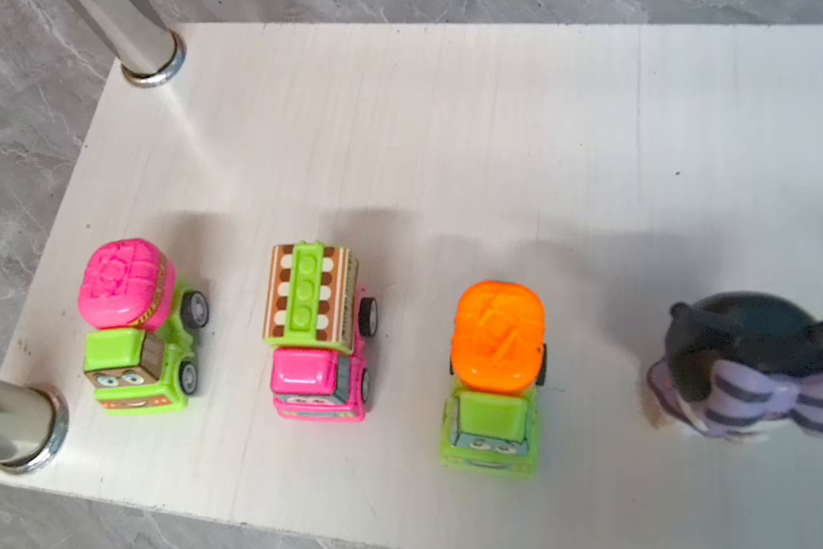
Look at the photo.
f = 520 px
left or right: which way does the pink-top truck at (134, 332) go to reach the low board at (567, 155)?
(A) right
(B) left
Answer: A
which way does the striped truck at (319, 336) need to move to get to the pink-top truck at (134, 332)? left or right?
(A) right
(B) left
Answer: B
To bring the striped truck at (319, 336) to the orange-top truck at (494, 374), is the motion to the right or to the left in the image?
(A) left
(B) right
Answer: B
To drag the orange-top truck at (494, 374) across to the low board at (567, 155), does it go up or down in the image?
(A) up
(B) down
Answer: A
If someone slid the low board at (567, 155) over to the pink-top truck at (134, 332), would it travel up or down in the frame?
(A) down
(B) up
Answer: A
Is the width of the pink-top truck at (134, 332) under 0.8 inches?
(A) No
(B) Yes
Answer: A
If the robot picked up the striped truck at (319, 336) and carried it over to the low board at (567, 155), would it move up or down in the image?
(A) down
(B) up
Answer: B
